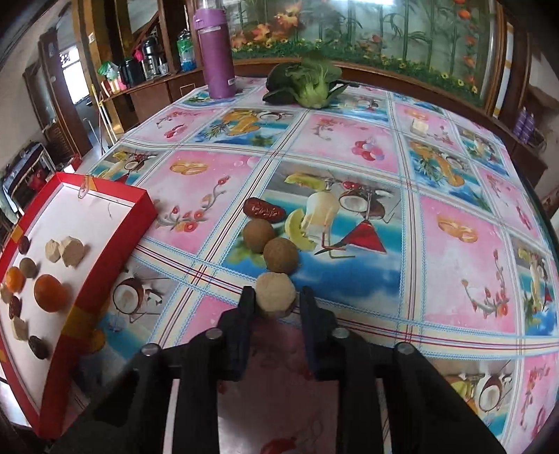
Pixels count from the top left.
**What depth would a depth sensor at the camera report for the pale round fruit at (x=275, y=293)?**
Approximately 0.111 meters.

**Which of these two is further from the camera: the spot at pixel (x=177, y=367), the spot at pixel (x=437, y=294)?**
The spot at pixel (x=437, y=294).

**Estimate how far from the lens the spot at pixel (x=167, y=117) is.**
Approximately 0.339 meters.

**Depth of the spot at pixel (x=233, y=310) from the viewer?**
Approximately 0.094 meters.

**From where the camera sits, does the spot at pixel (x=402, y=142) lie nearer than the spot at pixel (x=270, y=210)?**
No.

